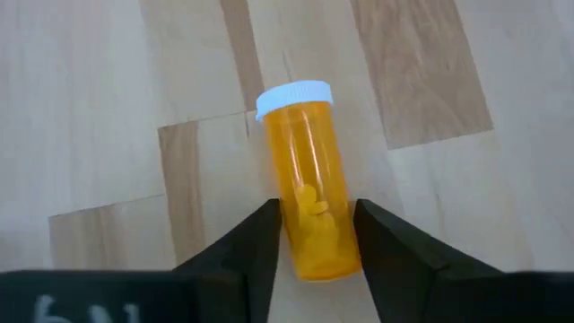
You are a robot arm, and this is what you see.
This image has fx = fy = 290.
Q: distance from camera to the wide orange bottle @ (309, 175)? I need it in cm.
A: 9.0cm
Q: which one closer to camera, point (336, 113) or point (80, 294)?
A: point (80, 294)
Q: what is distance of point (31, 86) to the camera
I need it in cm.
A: 9.4cm
